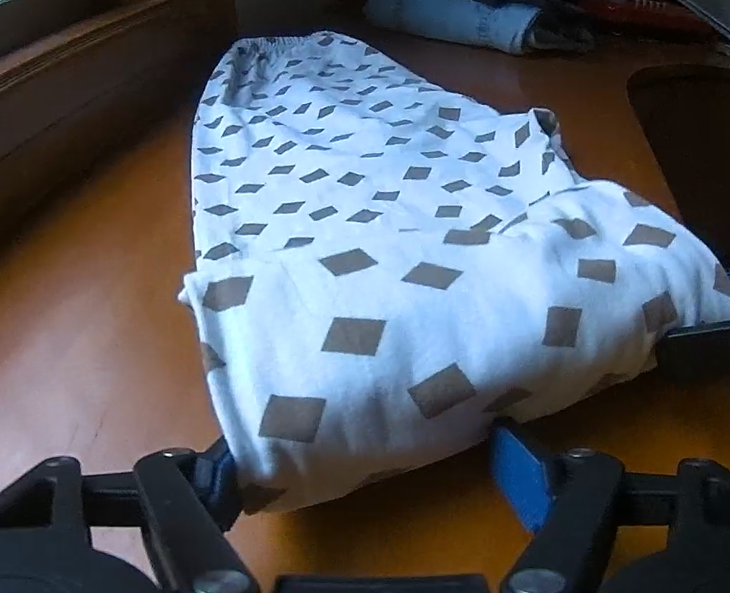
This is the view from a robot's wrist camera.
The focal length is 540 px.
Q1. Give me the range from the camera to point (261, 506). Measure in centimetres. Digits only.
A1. 13.0

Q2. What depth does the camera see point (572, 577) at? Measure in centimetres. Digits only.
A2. 5.7

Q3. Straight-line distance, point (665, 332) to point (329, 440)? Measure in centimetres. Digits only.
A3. 12.8

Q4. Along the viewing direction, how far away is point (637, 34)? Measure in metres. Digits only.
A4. 0.686

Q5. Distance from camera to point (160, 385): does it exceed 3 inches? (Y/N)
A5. Y.

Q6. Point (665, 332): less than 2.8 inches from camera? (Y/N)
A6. N.

